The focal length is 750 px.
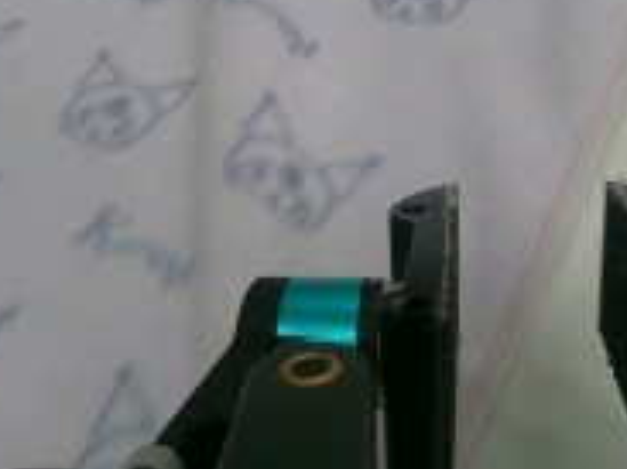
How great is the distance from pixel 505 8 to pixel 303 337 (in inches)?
4.47

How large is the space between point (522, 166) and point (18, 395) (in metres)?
0.099

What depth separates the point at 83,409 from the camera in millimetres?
136

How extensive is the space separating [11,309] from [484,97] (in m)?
0.100

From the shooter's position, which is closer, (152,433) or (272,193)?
(152,433)

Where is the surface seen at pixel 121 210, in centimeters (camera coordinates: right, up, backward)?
(-3.7, 0.5, -15.7)

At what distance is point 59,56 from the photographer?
0.186 m

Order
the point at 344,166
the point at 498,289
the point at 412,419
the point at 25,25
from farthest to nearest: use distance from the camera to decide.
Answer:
the point at 25,25, the point at 344,166, the point at 498,289, the point at 412,419

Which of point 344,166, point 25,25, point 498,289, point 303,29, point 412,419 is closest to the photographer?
point 412,419

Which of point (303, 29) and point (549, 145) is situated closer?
point (549, 145)

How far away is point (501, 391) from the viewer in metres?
0.119

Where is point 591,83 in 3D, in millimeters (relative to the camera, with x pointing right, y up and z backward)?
(57, 31, -147)

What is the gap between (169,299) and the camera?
14.4 centimetres

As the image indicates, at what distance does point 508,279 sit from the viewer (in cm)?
12.9

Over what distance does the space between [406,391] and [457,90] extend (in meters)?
0.094

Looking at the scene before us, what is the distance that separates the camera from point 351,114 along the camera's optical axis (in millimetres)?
157

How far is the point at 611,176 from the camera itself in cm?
13.5

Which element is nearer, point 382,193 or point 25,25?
point 382,193

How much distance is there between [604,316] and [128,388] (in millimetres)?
82

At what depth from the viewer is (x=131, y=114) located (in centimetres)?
17.1

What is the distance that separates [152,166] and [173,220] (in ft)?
0.050

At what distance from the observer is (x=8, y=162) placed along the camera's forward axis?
0.171 m

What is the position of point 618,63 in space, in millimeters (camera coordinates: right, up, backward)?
(64, 36, -148)
